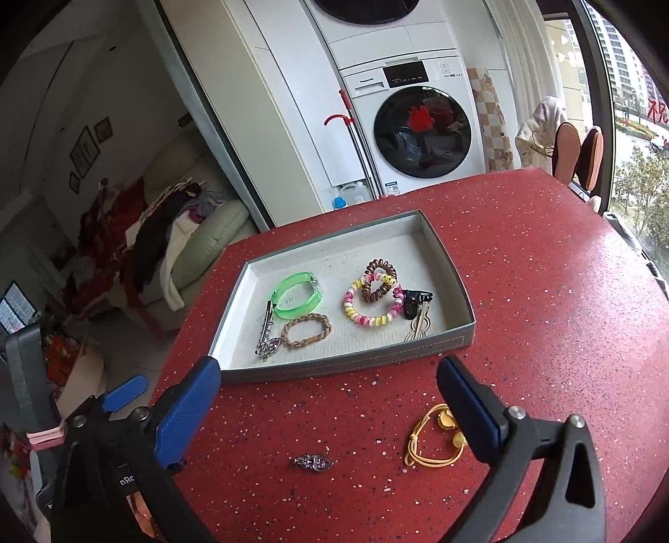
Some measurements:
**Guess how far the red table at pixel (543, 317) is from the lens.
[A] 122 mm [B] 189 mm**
B

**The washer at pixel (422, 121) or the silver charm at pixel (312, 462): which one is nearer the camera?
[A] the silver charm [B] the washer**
A

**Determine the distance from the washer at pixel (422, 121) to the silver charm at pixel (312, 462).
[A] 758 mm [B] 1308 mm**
B

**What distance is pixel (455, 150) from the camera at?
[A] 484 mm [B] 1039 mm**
B

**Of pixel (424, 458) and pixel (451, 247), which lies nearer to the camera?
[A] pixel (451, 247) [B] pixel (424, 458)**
B

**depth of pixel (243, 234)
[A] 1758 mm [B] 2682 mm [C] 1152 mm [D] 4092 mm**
C

